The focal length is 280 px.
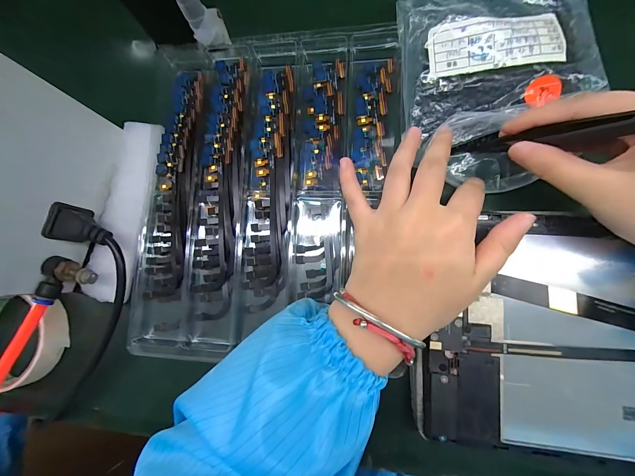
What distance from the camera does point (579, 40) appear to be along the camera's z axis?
0.214 metres

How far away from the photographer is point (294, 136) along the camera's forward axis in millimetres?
230

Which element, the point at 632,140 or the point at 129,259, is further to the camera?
the point at 129,259

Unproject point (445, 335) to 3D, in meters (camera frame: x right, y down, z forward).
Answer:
(0.084, 0.064, 0.184)

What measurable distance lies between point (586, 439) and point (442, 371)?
91 millimetres

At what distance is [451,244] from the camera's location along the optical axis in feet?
0.523

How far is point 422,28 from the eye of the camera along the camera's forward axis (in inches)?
8.53

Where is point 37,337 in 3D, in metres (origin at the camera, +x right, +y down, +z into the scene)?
(-0.224, 0.080, 0.225)

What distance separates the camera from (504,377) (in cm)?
17.9

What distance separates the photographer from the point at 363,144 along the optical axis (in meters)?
0.231

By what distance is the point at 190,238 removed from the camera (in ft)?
0.748

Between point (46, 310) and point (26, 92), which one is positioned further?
point (46, 310)

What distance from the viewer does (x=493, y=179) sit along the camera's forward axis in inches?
8.46

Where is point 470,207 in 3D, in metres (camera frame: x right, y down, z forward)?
(0.091, -0.018, 0.168)

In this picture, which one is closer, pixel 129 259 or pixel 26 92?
pixel 26 92

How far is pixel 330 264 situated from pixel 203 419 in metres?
0.127

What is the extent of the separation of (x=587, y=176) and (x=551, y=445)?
16.2 cm

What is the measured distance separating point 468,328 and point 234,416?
0.494ft

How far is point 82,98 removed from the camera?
8.51 inches

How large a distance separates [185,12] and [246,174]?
13.4 centimetres

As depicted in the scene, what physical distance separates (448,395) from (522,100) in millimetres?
222

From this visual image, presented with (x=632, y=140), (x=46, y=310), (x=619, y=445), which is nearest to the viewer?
(x=632, y=140)

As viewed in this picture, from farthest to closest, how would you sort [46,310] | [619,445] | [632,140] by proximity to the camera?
[46,310] > [619,445] > [632,140]
